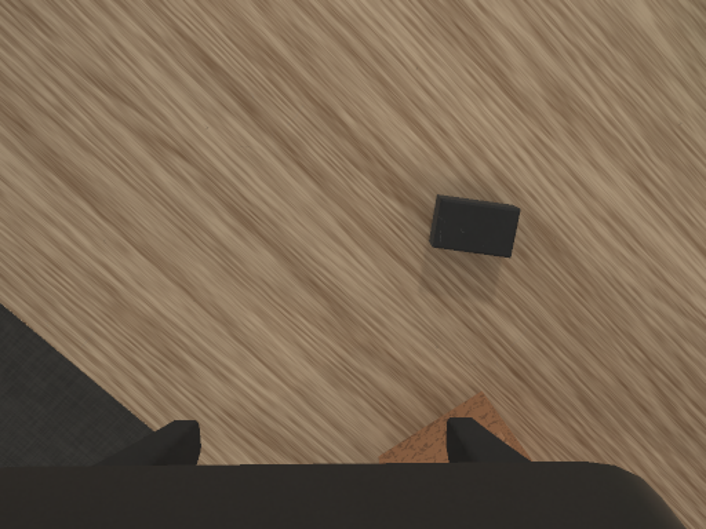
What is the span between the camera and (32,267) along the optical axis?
1.199 ft

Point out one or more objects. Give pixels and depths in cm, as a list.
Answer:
- block (473, 226): 33.5 cm

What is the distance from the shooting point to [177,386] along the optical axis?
1.256 ft

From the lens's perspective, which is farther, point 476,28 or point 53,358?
point 53,358

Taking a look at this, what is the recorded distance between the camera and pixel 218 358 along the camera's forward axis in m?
0.378

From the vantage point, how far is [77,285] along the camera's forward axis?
368 millimetres

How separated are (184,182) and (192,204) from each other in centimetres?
1.4

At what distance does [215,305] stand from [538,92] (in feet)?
0.758

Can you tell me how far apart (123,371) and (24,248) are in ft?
0.319

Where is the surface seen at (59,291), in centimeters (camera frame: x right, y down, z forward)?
(-18.3, 1.7, 36.9)

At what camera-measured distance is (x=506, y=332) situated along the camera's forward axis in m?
0.372

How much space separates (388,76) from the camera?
13.26 inches

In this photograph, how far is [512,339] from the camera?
0.373 metres

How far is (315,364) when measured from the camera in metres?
0.378

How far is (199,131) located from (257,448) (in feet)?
0.682

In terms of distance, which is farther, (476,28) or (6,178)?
(6,178)

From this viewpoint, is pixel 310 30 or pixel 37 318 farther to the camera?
pixel 37 318

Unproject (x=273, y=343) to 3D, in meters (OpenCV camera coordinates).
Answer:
(-0.050, 0.050, 0.375)
